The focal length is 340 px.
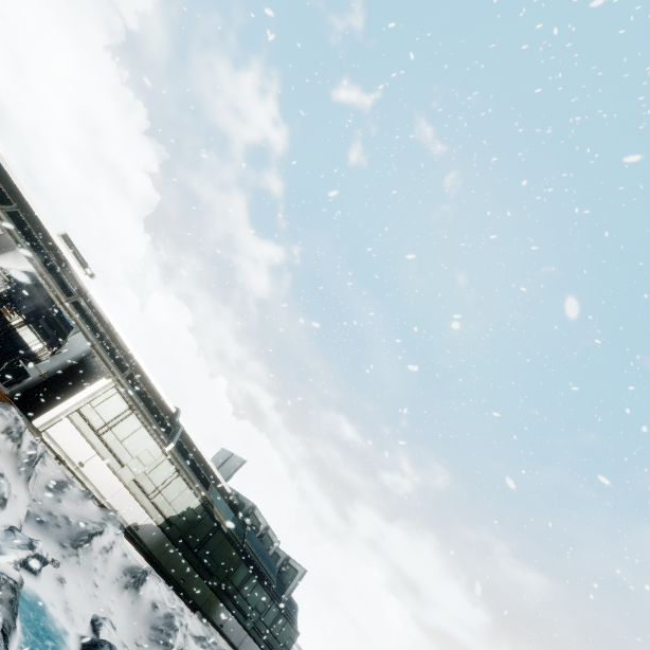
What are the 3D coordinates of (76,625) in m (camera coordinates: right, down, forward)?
(-5.22, 6.29, 7.11)

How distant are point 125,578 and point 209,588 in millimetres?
7836

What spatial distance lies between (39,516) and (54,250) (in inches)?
409

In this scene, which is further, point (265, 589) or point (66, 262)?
point (265, 589)

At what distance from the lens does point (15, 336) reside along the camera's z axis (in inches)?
688

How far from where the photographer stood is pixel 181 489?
593 inches

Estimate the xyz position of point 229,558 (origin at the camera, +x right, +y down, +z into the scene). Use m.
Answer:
(-4.72, 11.42, 16.63)

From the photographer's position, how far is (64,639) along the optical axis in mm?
6553

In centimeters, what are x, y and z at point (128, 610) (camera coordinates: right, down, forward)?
(-541, 783, 932)

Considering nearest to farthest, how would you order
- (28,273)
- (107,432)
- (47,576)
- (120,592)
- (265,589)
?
(47,576), (120,592), (107,432), (28,273), (265,589)

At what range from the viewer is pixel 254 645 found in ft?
57.7

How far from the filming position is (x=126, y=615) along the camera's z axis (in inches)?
359

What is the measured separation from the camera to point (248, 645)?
17.3 meters

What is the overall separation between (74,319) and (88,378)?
231cm

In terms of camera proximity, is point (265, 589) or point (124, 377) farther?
point (265, 589)

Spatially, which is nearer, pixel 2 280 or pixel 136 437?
pixel 136 437

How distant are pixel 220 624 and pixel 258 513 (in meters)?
5.03

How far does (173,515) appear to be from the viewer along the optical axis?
14810 mm

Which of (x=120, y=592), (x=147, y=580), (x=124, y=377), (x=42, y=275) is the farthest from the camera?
(x=124, y=377)

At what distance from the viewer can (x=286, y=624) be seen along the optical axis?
19011mm

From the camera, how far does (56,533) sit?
8702 millimetres

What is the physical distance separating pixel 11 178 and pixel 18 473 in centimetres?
1169

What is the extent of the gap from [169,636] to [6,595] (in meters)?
6.52
